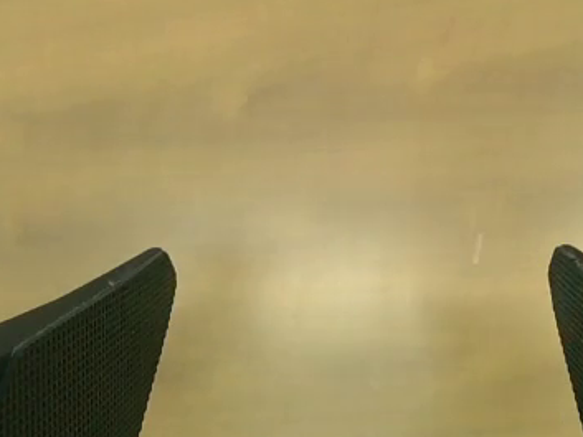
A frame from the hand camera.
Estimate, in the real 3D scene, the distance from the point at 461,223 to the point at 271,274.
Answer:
They're about 0.10 meters apart.
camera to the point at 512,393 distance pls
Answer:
It's roughly 0.29 meters from the lens.
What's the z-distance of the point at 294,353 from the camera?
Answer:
It's 0.33 meters away.
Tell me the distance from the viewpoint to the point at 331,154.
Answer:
I'd estimate 0.34 meters.
